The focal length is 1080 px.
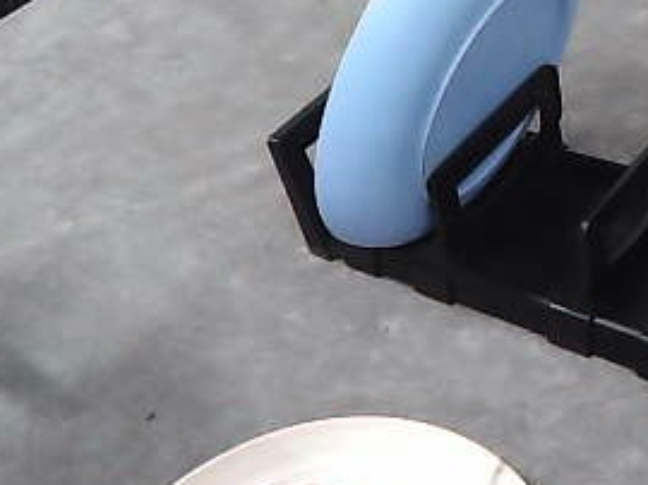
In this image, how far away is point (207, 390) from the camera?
1.807ft

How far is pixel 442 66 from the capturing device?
45.6 centimetres

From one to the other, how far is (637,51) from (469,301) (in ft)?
0.78

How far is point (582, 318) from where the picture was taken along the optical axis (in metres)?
0.48

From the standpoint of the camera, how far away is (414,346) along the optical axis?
0.53 m

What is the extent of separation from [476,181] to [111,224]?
252mm

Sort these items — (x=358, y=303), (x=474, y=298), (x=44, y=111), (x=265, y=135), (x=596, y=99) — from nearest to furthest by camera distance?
(x=474, y=298)
(x=358, y=303)
(x=596, y=99)
(x=265, y=135)
(x=44, y=111)

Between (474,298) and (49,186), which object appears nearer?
(474,298)

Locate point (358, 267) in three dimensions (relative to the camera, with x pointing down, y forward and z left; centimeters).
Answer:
(1.4, 58.5, -1.9)

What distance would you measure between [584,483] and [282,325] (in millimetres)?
192

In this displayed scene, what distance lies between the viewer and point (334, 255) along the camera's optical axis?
59.9cm

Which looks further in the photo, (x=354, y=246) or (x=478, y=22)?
(x=354, y=246)

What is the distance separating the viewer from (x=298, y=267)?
60.4 centimetres

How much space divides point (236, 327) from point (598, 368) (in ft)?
0.65

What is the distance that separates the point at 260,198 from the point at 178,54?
0.706ft

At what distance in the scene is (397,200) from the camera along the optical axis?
49.7 centimetres

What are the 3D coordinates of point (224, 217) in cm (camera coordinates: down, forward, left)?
(-1.5, 66.0, 5.8)

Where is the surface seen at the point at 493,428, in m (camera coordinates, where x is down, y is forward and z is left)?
(0.083, 0.477, -0.075)

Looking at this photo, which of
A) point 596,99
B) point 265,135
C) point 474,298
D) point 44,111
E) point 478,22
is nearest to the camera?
point 478,22

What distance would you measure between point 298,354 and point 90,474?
0.11 metres

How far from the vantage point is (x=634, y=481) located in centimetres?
43.5

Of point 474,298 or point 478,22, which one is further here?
point 474,298

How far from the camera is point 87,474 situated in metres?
0.53
